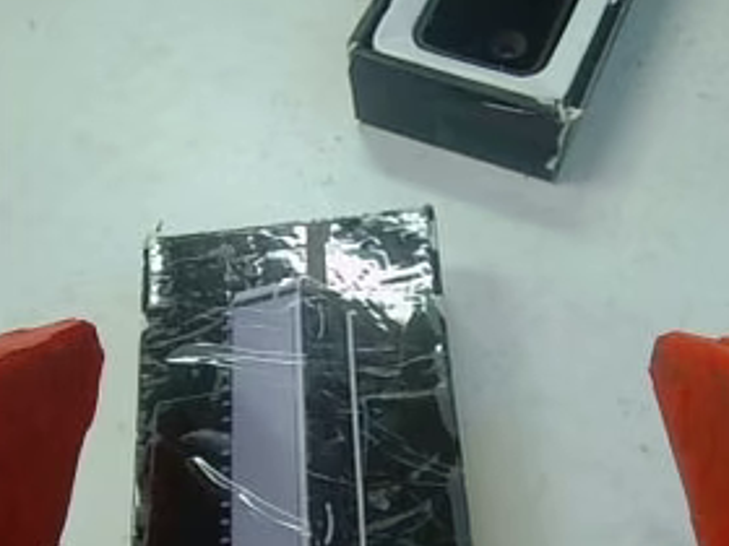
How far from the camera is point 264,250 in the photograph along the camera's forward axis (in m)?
0.145

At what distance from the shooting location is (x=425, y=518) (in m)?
0.116

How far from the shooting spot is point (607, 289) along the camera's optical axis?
165mm

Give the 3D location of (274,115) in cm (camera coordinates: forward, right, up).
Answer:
(19.6, -2.1, 3.6)

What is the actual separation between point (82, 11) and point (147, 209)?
0.064 metres

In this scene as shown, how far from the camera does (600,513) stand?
14.2 cm

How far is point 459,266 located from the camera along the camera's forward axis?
171mm

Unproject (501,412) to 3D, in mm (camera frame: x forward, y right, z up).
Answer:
(154, 27, -28)

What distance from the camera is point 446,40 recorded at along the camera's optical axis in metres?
0.174

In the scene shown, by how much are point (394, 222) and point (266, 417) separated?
0.141 feet

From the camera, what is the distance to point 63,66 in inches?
8.24

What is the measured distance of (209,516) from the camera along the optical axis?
12.1cm

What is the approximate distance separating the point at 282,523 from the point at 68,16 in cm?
15.6

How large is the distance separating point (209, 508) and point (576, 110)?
4.06 inches

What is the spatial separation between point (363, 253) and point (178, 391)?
4.1 centimetres

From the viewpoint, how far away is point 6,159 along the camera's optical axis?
0.196 m

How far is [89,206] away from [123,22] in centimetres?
5.4

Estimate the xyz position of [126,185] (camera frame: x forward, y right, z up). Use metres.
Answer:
(0.190, -0.055, 0.020)
